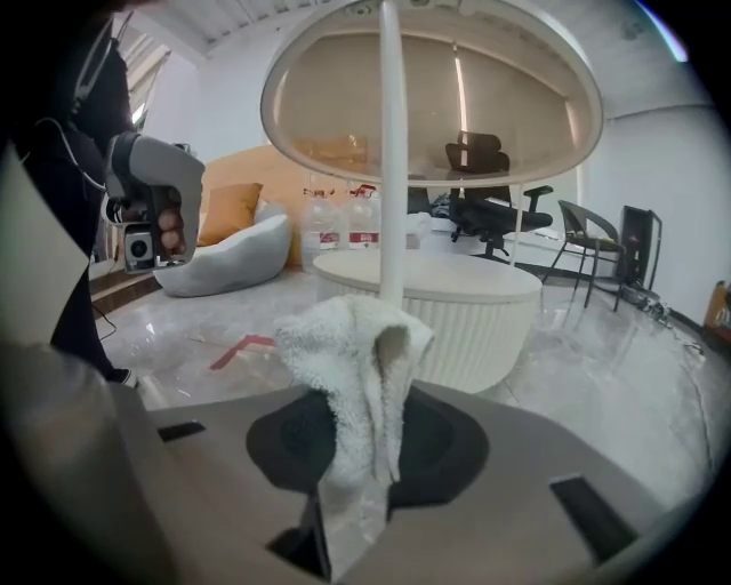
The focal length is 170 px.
the surface at <297, 198> depth value - 46.2 inches
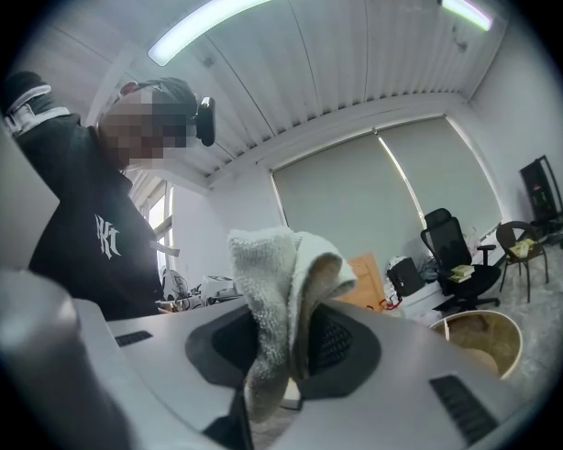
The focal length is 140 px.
the surface at <401, 158> depth value - 60.2 inches
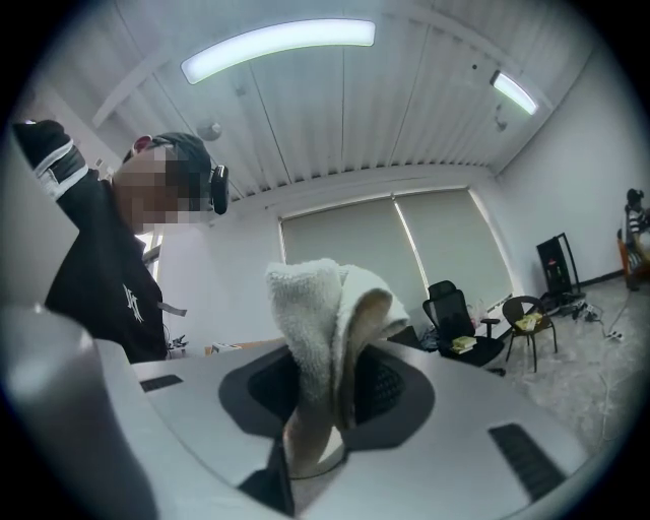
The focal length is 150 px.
the surface at <385, 150> depth value - 70.3 inches
